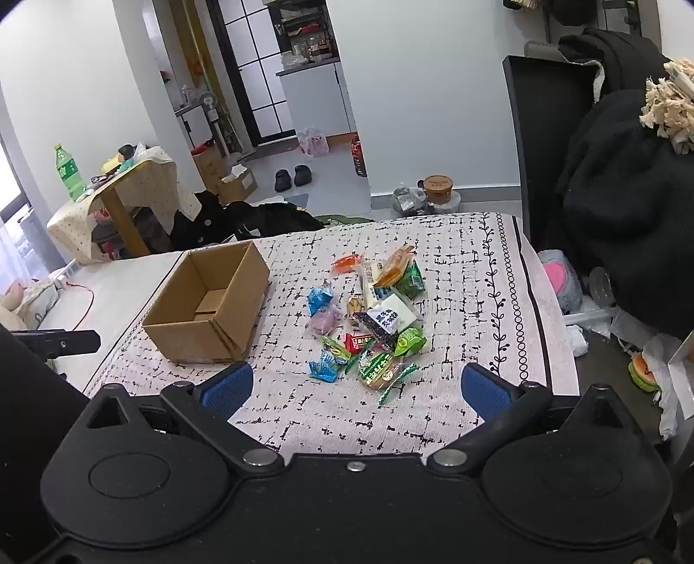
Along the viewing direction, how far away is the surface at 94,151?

Measured from the camera, the surface at 94,151 is 143.4 cm away.

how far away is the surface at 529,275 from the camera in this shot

The photo places the surface at 529,275 at a depth of 43.9 cm.

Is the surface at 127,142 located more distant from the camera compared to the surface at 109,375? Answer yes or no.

yes

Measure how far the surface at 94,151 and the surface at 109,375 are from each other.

The real-world distance between the surface at 94,151 and the surface at 109,375 is approximately 185.1 cm.

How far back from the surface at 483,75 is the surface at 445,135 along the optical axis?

Measured from the camera, the surface at 445,135 sits behind the surface at 483,75 by 24.6 cm.

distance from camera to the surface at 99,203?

The photo places the surface at 99,203 at a depth of 103.5 cm.

